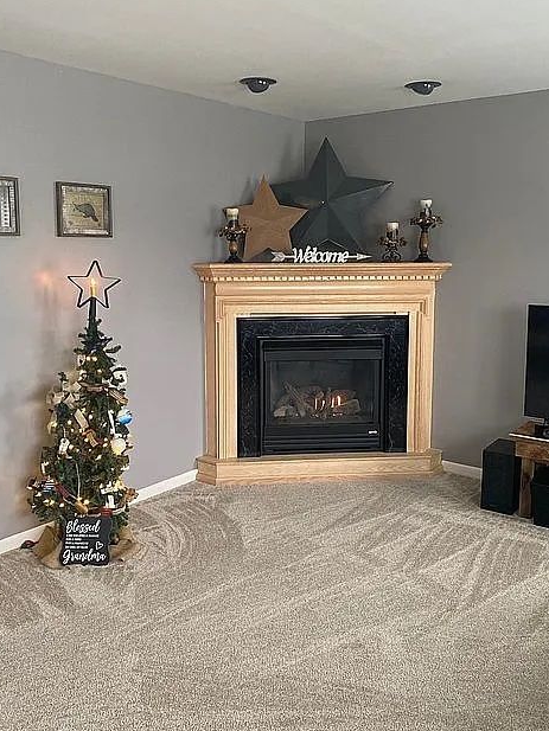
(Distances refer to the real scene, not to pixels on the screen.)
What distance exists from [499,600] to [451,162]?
9.27 ft

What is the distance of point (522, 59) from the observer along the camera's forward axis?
149 inches

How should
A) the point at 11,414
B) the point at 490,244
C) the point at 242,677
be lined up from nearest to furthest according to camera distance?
the point at 242,677, the point at 11,414, the point at 490,244

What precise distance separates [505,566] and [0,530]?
8.32 ft

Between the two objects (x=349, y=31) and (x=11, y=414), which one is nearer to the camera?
(x=349, y=31)

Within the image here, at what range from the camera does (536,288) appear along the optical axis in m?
4.76

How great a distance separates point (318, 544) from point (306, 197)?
2.38 meters

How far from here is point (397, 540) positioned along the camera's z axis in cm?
408

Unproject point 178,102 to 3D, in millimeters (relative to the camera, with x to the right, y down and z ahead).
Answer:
(-589, -1615, 4636)

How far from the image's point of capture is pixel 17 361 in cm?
391

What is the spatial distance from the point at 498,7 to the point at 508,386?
2.62 meters

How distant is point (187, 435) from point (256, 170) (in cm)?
189

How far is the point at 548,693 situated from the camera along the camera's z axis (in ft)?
9.11

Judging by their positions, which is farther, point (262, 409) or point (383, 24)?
point (262, 409)

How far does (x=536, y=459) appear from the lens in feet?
14.2

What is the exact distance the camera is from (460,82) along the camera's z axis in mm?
4310

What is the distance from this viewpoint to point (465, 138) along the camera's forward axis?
16.0 ft

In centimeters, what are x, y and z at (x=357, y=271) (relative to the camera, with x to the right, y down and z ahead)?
(54, -61, 498)

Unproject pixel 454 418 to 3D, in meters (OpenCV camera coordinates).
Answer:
(1.22, 0.36, 5.23)

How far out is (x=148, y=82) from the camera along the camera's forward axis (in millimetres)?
4334

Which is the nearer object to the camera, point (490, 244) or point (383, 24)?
point (383, 24)

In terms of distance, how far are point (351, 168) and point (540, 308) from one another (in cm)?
175

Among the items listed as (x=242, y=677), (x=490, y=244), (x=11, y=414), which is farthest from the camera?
(x=490, y=244)
